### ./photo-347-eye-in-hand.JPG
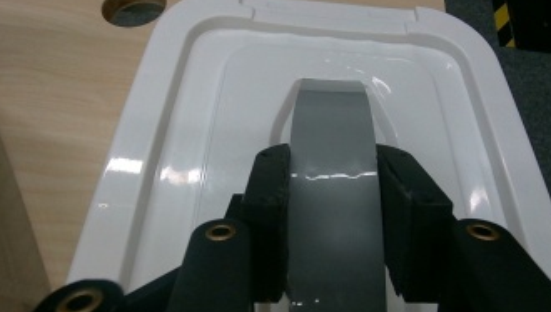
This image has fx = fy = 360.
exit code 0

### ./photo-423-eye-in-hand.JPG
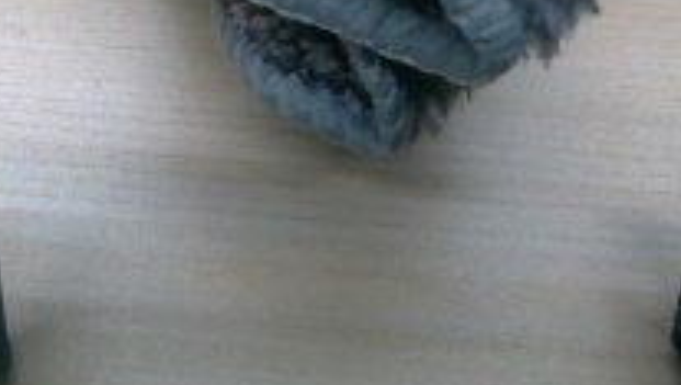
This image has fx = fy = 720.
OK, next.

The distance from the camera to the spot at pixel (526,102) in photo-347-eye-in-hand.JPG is 101 cm.
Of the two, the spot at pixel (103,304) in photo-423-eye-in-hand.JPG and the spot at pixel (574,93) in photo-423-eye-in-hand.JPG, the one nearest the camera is the spot at pixel (103,304) in photo-423-eye-in-hand.JPG.
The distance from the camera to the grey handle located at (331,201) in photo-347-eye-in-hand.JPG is 9 cm.
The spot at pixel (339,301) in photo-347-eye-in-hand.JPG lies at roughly 8 cm from the camera.
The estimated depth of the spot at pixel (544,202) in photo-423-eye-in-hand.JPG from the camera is 11 cm.
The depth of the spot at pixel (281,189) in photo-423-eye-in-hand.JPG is 11 cm.
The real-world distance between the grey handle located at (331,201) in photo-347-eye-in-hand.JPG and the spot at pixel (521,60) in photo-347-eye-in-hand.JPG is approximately 129 cm.
